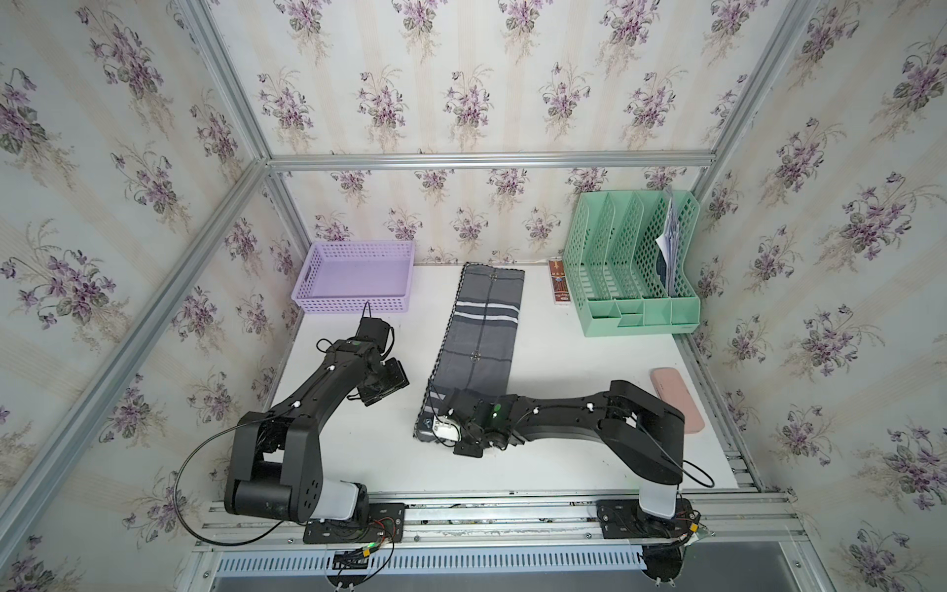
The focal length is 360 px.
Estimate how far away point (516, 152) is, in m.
0.985
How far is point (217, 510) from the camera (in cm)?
77.8
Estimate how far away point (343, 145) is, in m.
0.950
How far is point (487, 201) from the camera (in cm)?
109.4
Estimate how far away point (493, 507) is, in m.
0.779
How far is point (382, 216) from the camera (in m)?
1.135
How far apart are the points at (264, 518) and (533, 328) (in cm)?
78.1
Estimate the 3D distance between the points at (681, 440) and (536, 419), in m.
0.201
